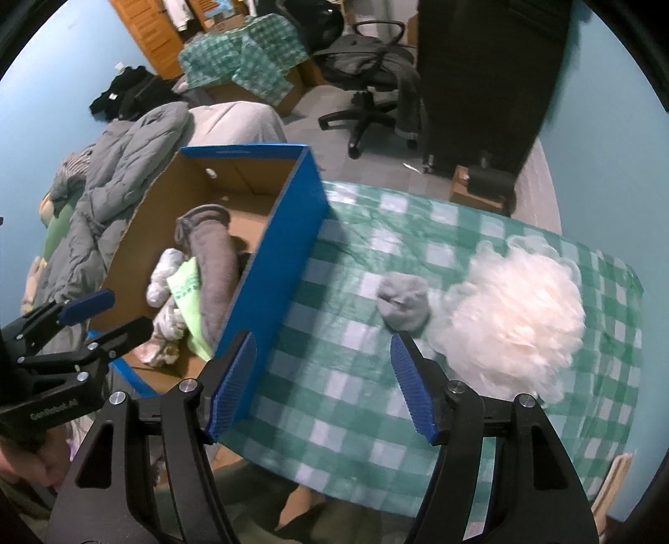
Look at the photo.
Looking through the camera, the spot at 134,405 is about 6.4 centimetres away.
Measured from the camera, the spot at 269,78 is 116.8 centimetres away.
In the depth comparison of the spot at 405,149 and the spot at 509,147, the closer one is the spot at 509,147.
